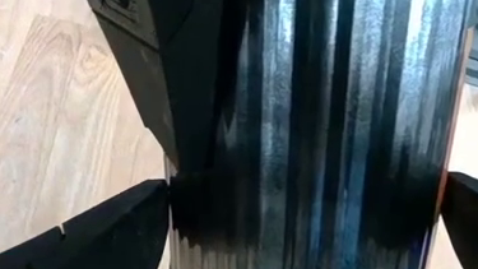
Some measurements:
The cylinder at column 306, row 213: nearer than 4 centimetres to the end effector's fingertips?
Yes.
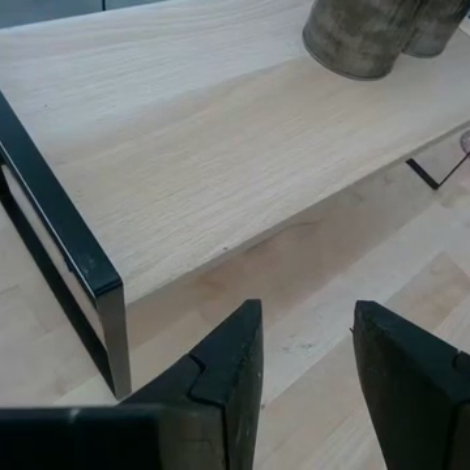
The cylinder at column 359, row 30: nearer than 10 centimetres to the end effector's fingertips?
No.
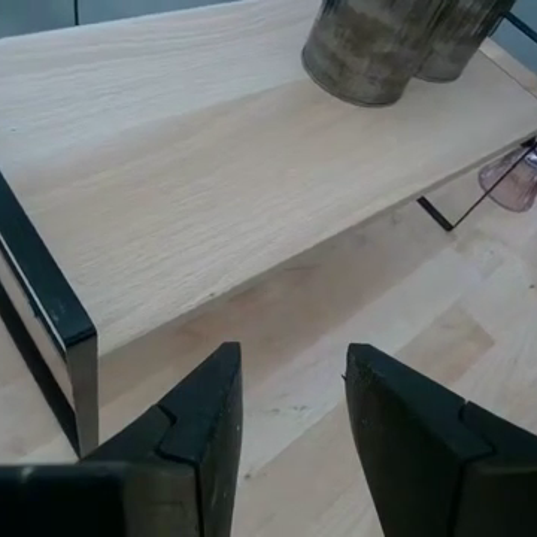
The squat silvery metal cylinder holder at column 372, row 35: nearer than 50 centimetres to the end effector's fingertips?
Yes.
